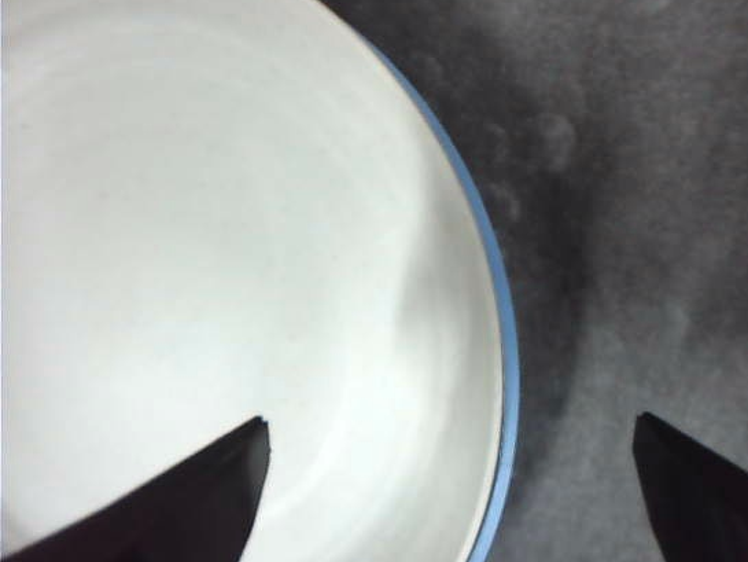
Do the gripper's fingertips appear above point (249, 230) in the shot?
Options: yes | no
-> no
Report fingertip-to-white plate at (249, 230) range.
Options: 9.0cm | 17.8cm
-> 9.0cm
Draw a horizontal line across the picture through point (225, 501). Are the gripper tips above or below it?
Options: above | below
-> above
